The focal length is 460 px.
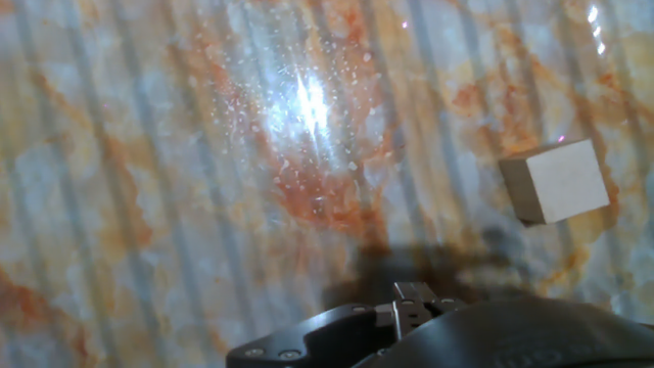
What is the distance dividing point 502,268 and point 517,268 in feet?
0.05

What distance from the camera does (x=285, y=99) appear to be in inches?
17.34

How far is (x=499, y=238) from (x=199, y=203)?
291 mm

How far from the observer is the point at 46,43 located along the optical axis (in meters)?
0.43

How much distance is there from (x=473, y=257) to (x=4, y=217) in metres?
0.45

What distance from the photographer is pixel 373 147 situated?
1.457 feet

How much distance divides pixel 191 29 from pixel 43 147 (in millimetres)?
179

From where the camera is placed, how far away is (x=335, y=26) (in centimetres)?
43.8

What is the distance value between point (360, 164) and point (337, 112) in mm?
53

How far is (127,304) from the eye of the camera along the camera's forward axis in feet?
1.46

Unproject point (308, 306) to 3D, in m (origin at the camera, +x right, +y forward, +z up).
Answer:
(-0.025, 0.448, -0.116)

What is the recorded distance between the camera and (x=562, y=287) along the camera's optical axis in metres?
0.45

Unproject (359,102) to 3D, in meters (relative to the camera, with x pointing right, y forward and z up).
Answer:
(0.024, 0.442, 0.080)

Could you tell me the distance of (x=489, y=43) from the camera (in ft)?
1.45

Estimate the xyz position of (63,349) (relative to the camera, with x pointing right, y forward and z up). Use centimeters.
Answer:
(-26.0, 44.7, -15.7)

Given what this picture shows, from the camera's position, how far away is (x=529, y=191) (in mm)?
398

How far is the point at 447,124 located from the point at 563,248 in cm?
16.6

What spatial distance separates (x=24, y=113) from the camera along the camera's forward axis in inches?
17.19
